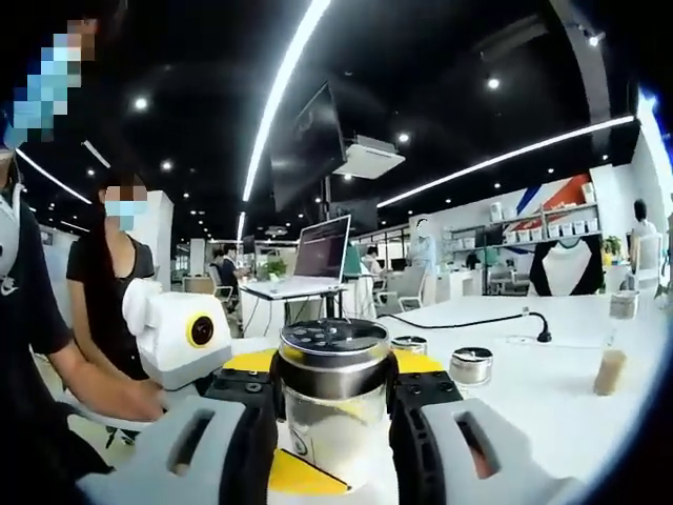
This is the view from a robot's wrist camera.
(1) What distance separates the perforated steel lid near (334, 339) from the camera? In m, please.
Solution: Looks like 0.09 metres.
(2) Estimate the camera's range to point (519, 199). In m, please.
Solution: The depth is 3.63 metres.
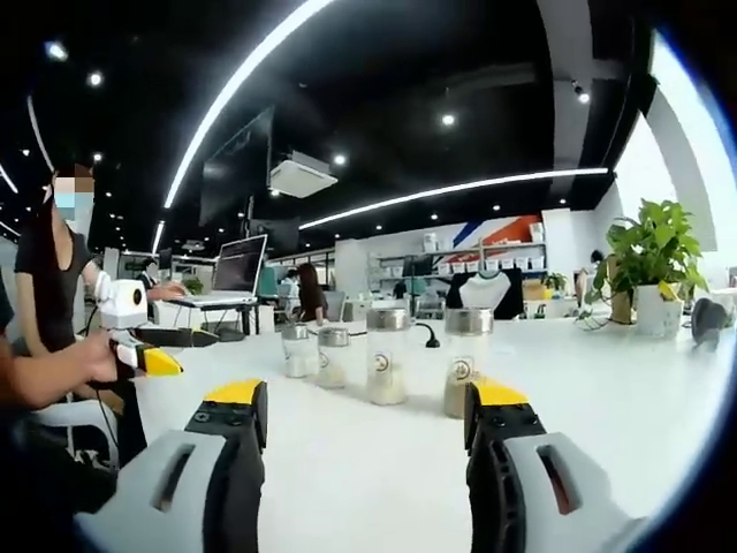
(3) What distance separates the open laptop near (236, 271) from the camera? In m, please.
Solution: Looks like 0.87 metres.
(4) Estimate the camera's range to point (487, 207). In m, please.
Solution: The depth is 4.80 metres.
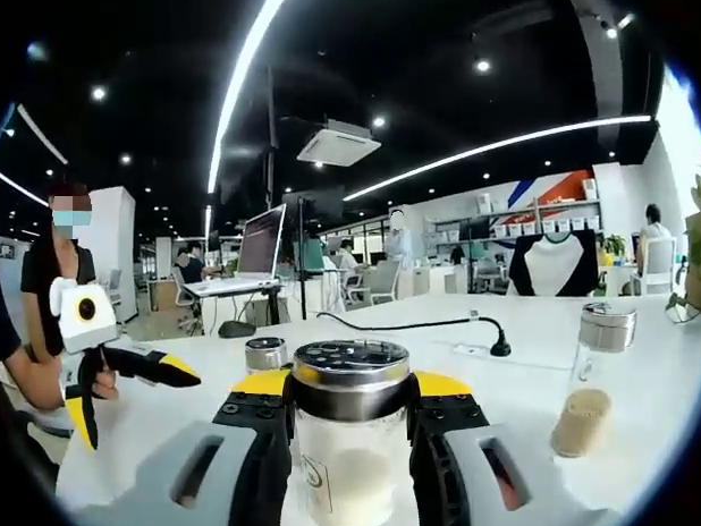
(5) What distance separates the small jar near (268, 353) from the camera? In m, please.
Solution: Looks like 0.21 metres.
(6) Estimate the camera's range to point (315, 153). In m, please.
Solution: The depth is 3.16 metres.
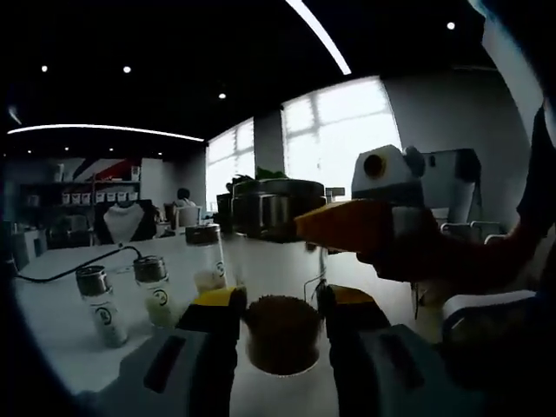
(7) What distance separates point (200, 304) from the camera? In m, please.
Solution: Looks like 0.09 metres.
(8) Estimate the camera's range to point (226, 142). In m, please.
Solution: The depth is 3.66 metres.
